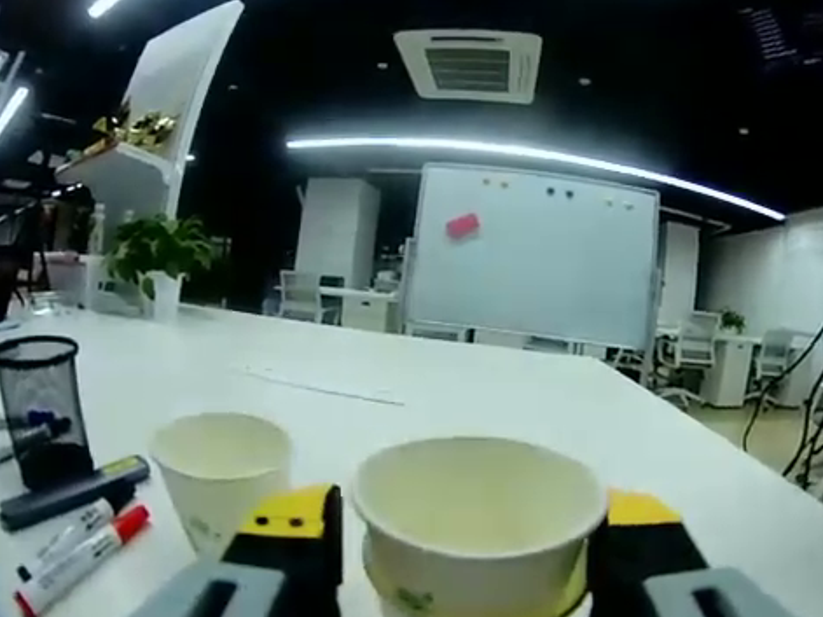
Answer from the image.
Edge to edge, the whiteboard spans 58.6 centimetres.
The paper cup @ (x=221, y=462) and the whiteboard @ (x=560, y=261) are 123.5 centimetres apart.
Measured from the camera, the closer of the whiteboard and the paper cup @ (x=221, y=462) is the paper cup.
